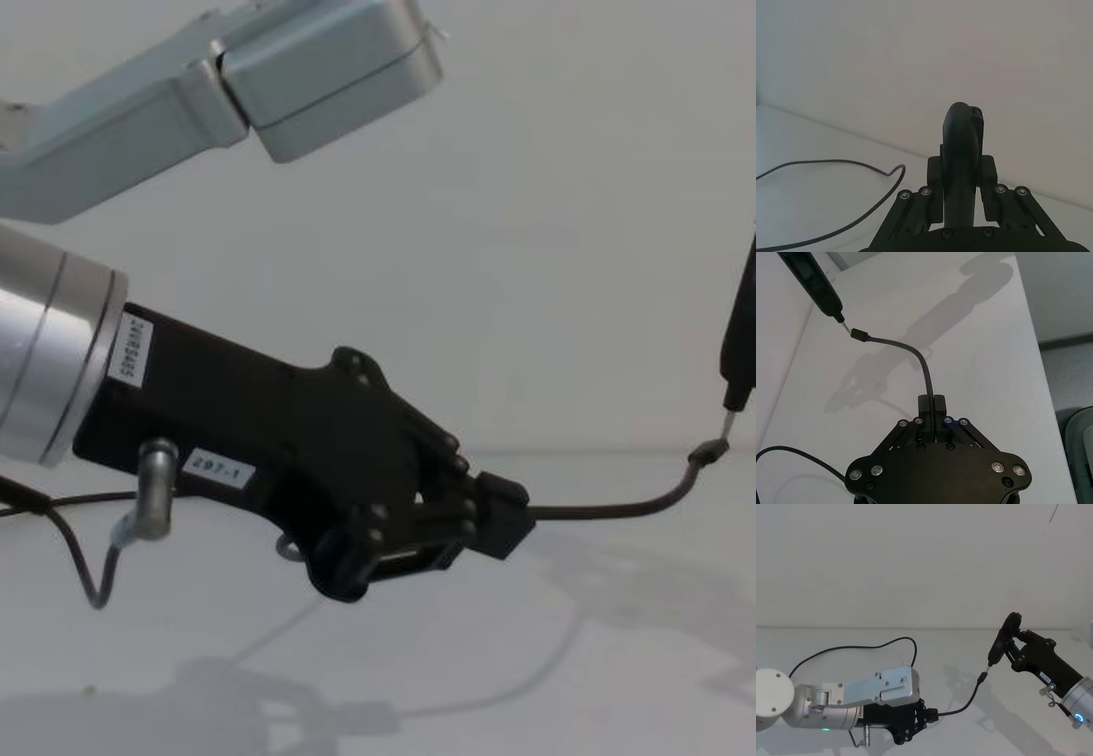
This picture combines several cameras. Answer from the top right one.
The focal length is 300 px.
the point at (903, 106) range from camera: 61.1 cm
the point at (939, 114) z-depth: 56.5 cm
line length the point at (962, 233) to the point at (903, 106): 50.4 cm
